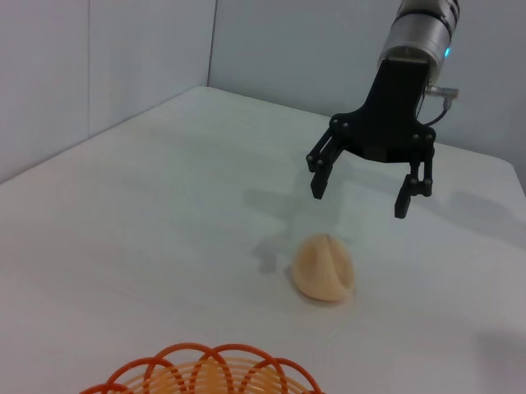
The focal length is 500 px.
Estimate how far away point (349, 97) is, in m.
0.92
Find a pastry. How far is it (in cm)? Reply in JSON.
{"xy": [323, 267], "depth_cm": 43.7}
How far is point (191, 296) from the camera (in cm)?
42.4
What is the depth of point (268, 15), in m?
0.90
